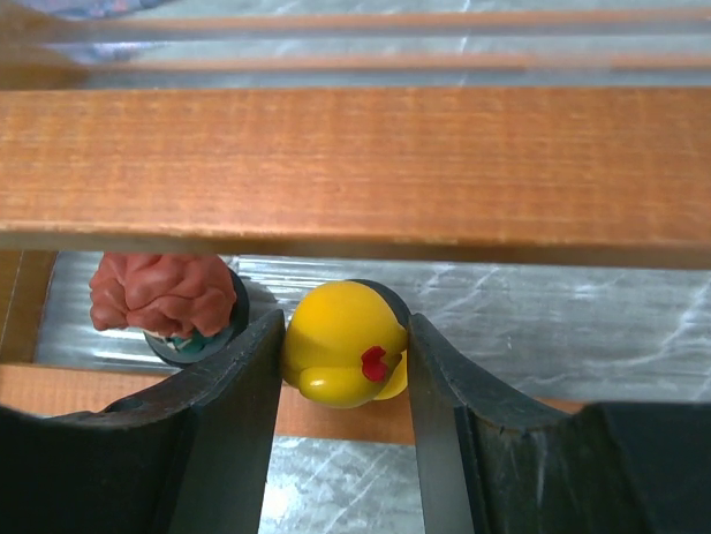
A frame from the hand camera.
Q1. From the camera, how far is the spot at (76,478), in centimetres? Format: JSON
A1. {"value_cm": 4.8}

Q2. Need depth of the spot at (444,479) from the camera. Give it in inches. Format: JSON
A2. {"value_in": 3.1}

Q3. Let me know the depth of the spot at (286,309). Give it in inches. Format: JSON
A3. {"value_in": 8.3}

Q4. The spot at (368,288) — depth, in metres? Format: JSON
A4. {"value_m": 0.137}

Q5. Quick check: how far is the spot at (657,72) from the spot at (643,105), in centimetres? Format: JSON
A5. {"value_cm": 21.3}

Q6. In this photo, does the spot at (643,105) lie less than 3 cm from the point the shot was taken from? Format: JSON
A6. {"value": false}

